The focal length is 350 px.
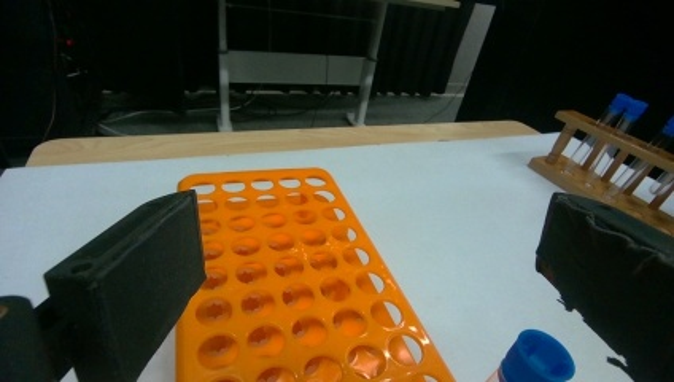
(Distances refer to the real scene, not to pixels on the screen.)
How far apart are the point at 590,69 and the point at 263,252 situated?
1276mm

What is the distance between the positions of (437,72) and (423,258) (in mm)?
2571

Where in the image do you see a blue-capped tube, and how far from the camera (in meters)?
(534, 360), 0.105 meters

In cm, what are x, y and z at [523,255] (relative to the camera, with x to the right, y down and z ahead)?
(18.0, 6.2, 33.1)

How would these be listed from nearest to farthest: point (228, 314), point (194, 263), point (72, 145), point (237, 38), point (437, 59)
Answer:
point (194, 263), point (228, 314), point (72, 145), point (237, 38), point (437, 59)

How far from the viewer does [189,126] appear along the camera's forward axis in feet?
5.698

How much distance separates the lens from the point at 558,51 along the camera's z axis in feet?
3.846

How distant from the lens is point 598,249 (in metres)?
0.070

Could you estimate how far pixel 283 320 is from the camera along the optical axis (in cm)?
18.1

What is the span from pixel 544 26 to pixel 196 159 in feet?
4.395

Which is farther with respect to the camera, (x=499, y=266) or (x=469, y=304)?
(x=499, y=266)

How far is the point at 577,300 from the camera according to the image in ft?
0.248

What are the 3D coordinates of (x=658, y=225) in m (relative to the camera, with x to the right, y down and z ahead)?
(0.366, 0.038, 0.390)

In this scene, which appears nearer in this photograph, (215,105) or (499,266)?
(499,266)

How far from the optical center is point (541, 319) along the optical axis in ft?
0.884

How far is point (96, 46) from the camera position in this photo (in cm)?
160.7

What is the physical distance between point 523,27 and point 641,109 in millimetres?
1111

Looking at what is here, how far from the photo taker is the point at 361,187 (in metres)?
0.385
